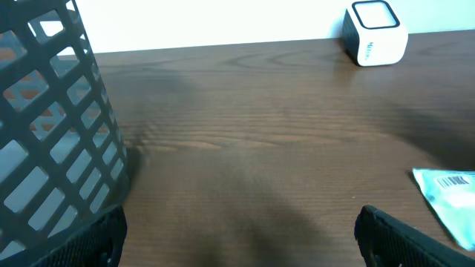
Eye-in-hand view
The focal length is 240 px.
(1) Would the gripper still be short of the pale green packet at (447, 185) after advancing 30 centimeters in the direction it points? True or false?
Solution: False.
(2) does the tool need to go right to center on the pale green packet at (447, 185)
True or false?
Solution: True.
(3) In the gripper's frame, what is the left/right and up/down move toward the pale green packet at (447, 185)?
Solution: 21.5 centimeters right; 8.4 centimeters down.
